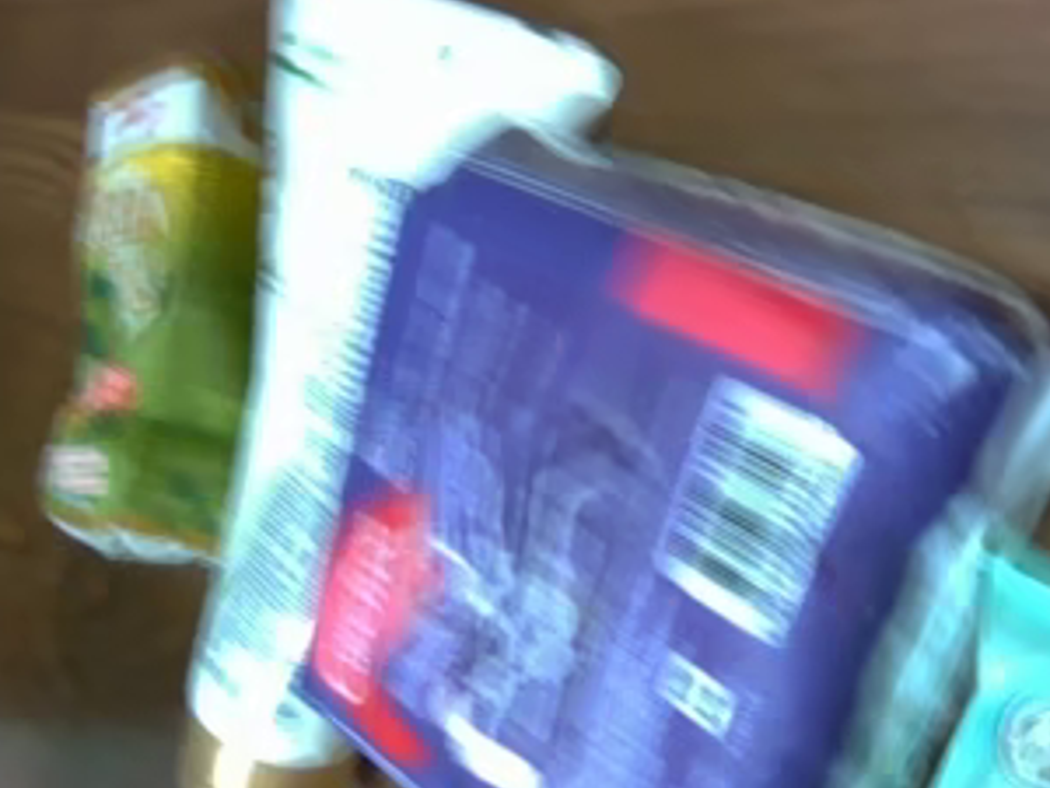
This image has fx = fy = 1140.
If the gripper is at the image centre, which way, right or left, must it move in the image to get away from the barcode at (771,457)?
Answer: left
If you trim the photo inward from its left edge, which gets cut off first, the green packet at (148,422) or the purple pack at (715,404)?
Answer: the green packet
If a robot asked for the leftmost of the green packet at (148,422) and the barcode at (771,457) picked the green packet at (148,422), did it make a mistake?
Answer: no
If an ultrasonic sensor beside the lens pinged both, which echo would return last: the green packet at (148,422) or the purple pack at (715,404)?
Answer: the green packet
